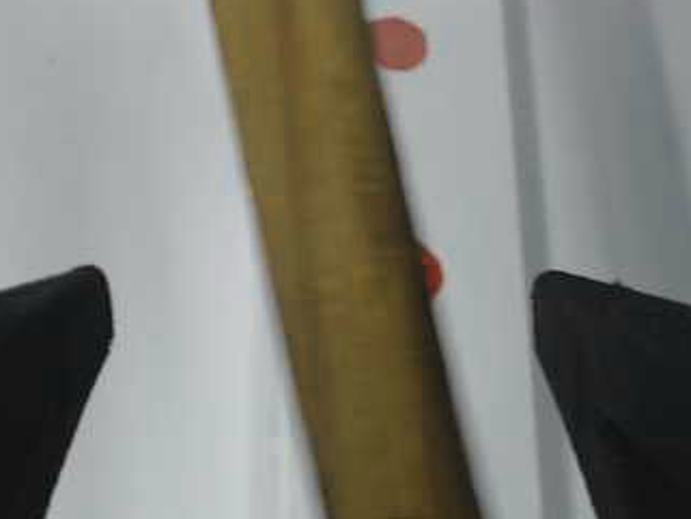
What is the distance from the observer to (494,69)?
35.7 centimetres

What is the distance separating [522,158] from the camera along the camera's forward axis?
14.39 inches

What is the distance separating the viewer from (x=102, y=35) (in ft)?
1.18

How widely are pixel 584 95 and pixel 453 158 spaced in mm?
56

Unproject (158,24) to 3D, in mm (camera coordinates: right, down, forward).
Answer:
(-49, -61, 363)

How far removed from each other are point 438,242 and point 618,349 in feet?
0.68

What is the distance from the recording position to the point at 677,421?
4.33 inches

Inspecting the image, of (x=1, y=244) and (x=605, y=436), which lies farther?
(x=1, y=244)

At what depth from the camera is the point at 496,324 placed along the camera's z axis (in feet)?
1.06

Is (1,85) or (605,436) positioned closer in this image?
(605,436)

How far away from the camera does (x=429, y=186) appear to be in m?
0.34

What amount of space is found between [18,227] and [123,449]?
6.0 cm

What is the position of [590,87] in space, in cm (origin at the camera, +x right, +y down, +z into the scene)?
(6.7, -4.7, 37.9)

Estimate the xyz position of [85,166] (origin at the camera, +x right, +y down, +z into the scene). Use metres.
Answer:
(-0.064, -0.023, 0.342)

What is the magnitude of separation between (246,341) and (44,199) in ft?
0.20

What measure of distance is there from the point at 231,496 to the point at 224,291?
50 mm

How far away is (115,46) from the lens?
14.10 inches

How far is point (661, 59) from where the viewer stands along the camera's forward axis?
388 mm

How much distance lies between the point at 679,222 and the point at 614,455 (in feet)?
0.78

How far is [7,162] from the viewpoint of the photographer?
1.112 feet
